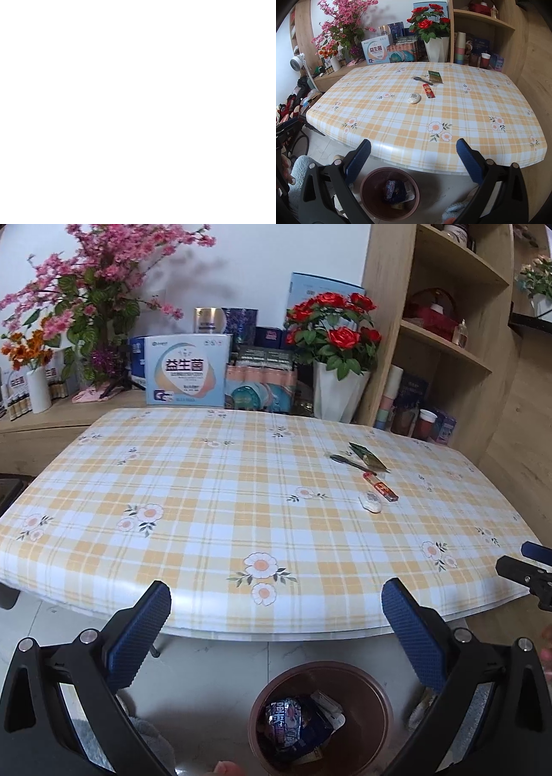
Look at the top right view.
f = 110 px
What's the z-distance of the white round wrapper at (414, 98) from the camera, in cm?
Roughly 34.3cm

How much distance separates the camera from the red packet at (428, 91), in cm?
Roughly 37.3cm

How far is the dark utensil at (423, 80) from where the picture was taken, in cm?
Roughly 44.3cm

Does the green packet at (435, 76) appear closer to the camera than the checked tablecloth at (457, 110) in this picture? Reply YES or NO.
NO

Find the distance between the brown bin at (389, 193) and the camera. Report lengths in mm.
Roughly 432mm

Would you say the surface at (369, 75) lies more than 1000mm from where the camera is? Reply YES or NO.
NO

